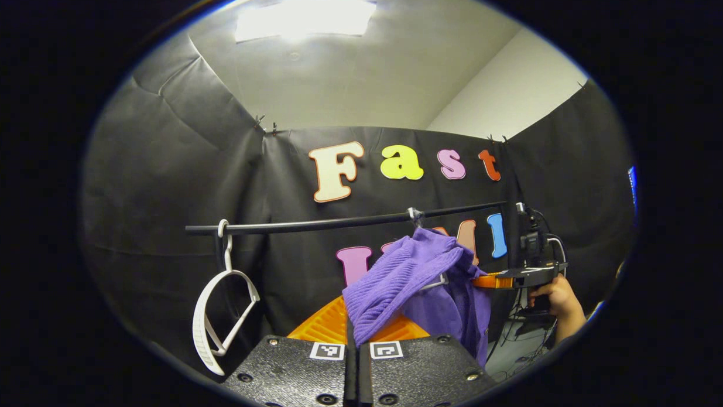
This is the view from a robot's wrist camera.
the point at (x=488, y=179) depth (from camera) (cm): 96.3
measured depth of the point at (x=297, y=195) (cm): 76.1
depth reading for the point at (x=253, y=147) (cm): 70.9
shallower of the point at (x=319, y=301) and the point at (x=431, y=85): point at (x=319, y=301)
depth to the point at (x=221, y=184) (cm): 45.7
